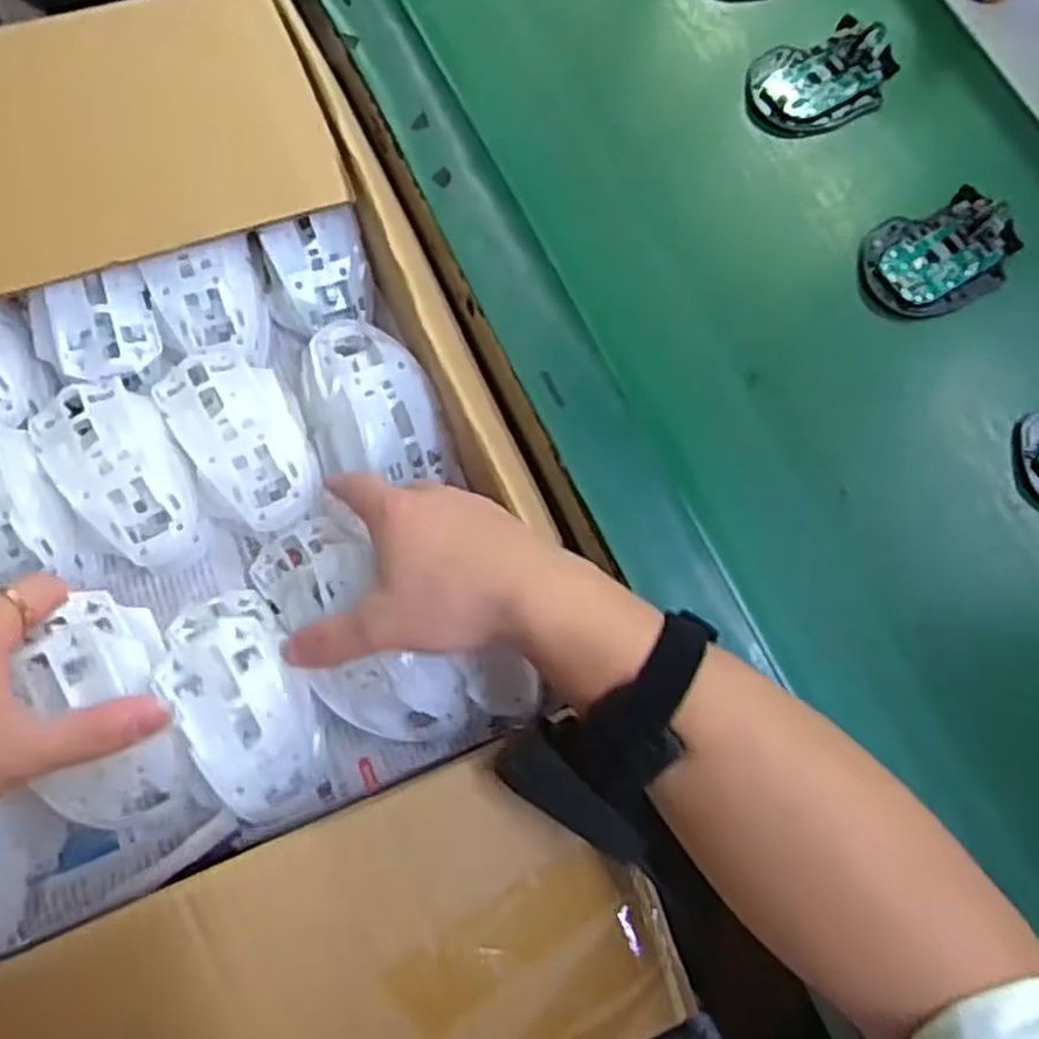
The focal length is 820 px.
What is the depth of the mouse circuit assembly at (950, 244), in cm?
55.7
